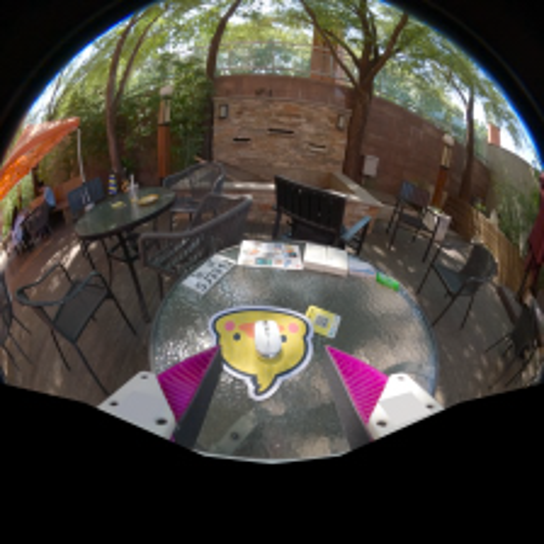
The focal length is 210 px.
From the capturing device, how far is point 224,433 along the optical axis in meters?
0.28

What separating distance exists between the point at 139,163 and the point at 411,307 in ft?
14.98

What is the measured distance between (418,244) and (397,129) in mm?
2810

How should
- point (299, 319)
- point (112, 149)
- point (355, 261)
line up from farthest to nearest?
point (112, 149)
point (355, 261)
point (299, 319)

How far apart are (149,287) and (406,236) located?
11.266ft

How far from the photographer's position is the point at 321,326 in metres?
0.51

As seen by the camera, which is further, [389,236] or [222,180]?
[389,236]

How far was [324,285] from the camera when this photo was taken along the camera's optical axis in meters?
0.63

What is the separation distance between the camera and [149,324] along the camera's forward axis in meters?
1.28

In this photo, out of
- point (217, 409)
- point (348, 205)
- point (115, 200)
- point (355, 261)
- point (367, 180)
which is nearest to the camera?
point (217, 409)

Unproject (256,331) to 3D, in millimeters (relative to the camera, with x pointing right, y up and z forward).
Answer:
(-35, -130, 448)

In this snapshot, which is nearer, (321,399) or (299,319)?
(321,399)

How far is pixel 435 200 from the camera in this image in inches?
119.00

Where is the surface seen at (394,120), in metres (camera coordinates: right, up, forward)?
(2.672, 3.301, 3.101)

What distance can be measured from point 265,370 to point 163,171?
357.0cm

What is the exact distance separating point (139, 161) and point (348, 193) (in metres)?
3.87

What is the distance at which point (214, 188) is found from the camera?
66.38 inches

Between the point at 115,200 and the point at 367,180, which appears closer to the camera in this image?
the point at 115,200

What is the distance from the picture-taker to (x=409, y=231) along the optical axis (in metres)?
2.97

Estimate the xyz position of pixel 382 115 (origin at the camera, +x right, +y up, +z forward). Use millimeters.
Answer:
(2352, 3329, 3094)

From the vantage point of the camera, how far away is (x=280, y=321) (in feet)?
1.66

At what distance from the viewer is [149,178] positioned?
338.1 cm

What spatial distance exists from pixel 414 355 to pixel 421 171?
17.585 feet
